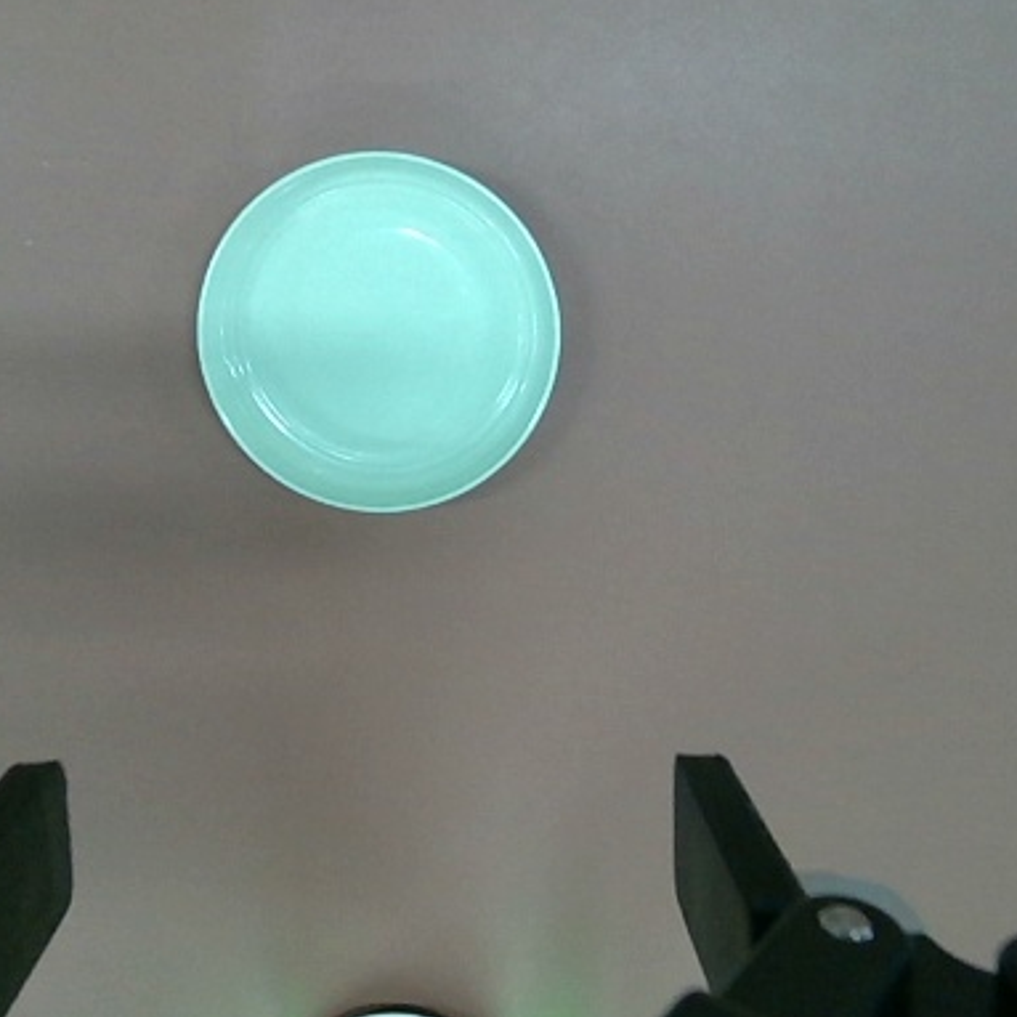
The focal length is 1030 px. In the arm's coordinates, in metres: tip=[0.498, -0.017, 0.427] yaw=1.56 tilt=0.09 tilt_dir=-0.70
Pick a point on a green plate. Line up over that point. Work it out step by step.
Green plate: at (375, 330)
Where the gripper would land: (454, 369)
Gap right in the image: about -0.044 m
Gap up in the image: about 0.023 m
Image right, in the arm's axes = (cos(yaw), sin(yaw)) = (cos(1.56), sin(1.56)) = (0.011, 1.000)
Image up, in the arm's axes = (-sin(yaw), cos(yaw)) = (-1.000, 0.011)
Move = gap right * image right + gap up * image up = -0.044 * (0.011, 1.000) + 0.023 * (-1.000, 0.011) = (-0.023, -0.044) m
New position = tip + move = (0.498, -0.017) + (-0.023, -0.044) = (0.475, -0.061) m
Length of the move = sqrt((-0.023)^2 + (-0.044)^2) = 0.050 m
Lined up already (within 0.02 m)? 0.050 >= 0.02, so no
